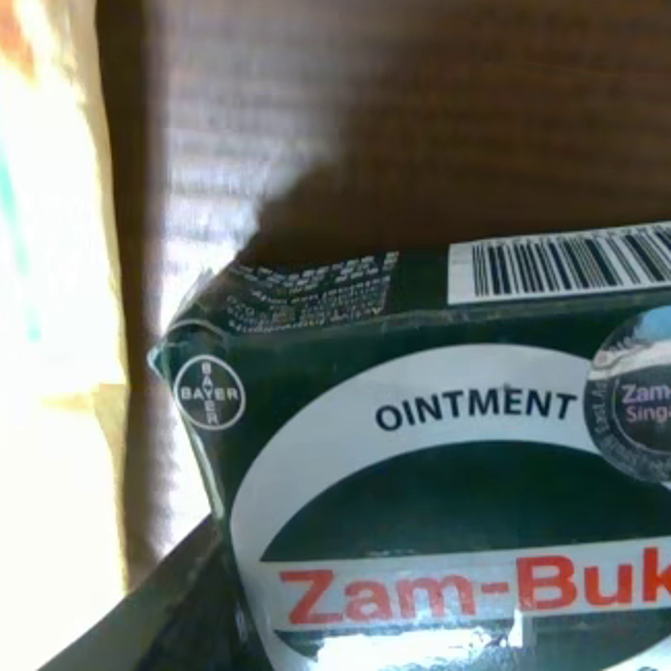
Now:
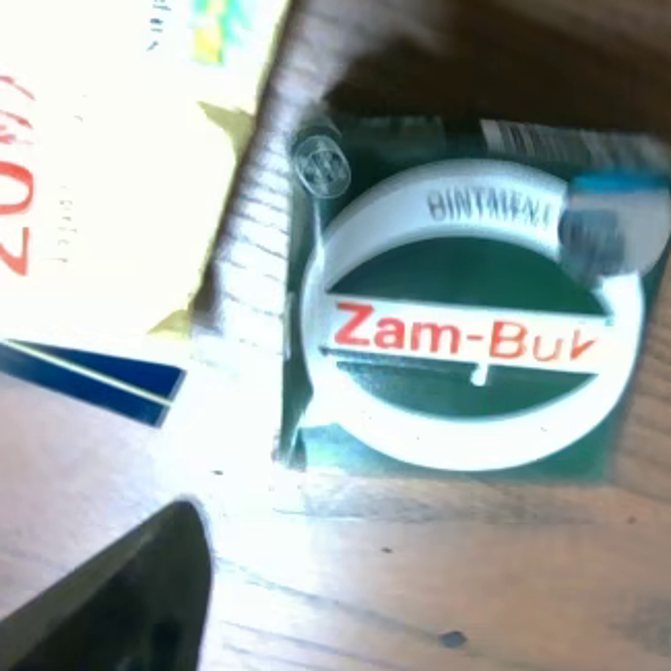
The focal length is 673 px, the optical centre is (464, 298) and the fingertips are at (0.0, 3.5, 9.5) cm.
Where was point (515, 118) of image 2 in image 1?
[501, 229]
